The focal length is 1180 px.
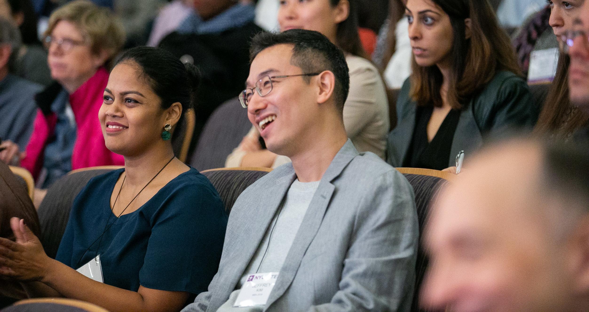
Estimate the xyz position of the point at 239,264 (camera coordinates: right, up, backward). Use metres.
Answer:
(-0.15, -0.30, -3.22)

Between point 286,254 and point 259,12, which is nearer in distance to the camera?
point 286,254

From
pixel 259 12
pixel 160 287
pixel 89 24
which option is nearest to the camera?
pixel 160 287

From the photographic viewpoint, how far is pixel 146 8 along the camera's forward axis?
36.7 ft

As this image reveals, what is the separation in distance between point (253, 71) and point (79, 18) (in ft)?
11.2

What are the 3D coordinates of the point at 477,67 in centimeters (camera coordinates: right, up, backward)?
(70, 34, -456)

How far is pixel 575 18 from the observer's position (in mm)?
1949

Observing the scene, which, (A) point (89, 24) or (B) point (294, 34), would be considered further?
(A) point (89, 24)

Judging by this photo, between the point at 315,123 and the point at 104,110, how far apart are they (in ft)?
3.21

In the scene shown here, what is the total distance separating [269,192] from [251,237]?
0.20 metres

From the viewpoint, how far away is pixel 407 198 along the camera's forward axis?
286 centimetres

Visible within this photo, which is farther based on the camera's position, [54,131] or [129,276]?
[54,131]

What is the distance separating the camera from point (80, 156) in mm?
6148

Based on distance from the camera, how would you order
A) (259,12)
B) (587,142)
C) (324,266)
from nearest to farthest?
(587,142) < (324,266) < (259,12)

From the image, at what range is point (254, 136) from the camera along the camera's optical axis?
5.42 m

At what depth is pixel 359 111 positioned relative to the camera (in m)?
4.93

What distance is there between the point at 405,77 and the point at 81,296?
4142 mm

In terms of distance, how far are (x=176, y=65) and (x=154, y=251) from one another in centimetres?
87

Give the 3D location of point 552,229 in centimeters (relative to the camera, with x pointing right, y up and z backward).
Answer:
(31, -9, -140)

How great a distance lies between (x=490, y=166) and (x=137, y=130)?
2495 mm

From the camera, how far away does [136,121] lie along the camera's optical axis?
3.87 m

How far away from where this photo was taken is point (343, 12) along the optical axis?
5.51m

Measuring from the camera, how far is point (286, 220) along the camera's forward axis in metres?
3.26
